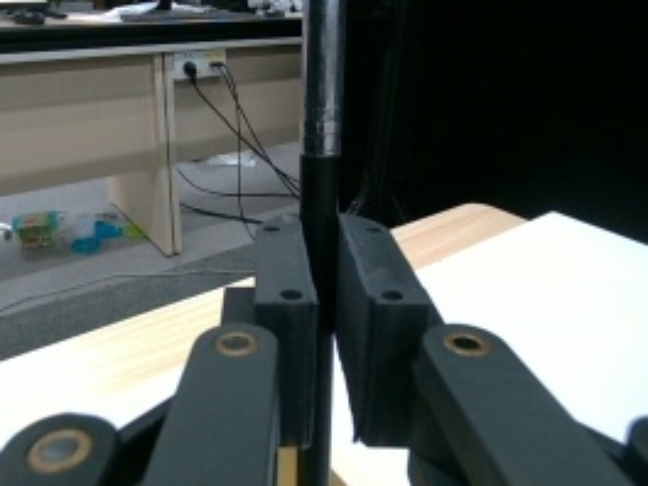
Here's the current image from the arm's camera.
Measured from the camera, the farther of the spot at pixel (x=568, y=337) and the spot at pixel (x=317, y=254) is the spot at pixel (x=568, y=337).
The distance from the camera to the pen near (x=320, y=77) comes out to 10.0 centimeters.
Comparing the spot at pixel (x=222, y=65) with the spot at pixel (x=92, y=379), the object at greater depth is the spot at pixel (x=222, y=65).
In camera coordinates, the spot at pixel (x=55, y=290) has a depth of 156.6 centimeters.
